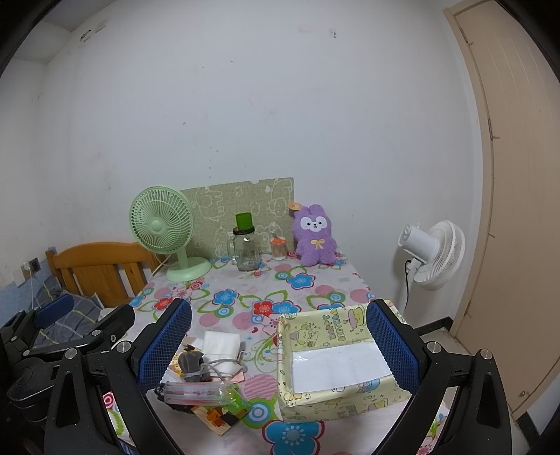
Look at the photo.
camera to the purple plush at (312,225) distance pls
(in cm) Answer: 72.0 cm
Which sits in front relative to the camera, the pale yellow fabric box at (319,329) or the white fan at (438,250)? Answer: the pale yellow fabric box
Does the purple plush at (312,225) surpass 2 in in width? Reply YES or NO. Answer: YES
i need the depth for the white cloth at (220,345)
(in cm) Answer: 34.0 cm
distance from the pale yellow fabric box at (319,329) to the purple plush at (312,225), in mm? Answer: 437 mm
